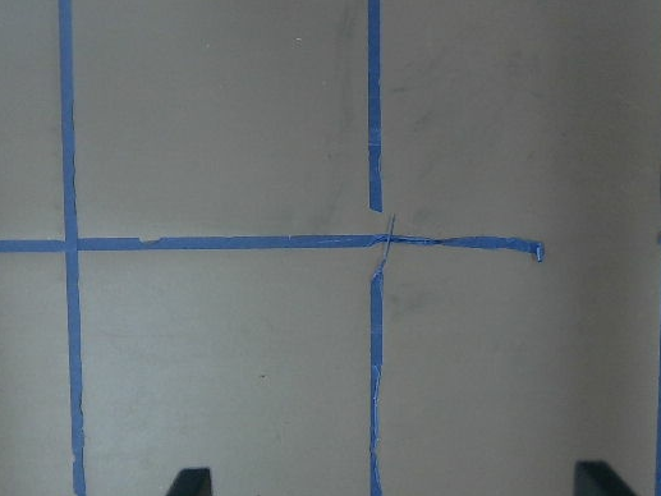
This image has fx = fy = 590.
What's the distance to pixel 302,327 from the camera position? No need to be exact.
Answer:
48 centimeters
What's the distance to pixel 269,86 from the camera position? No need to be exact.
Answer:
48 centimeters
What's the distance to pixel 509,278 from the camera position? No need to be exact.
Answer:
48 centimeters
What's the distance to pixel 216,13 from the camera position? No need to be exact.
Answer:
48 centimeters
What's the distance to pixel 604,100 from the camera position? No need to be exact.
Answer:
47 centimeters
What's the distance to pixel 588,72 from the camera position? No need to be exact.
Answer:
47 centimeters
